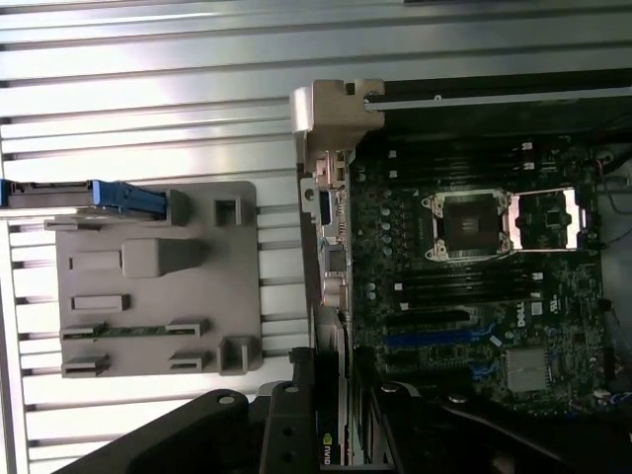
Depth-wise, which is further back, the spot at <476, 383> or the spot at <513, 114>?
Answer:
the spot at <476, 383>
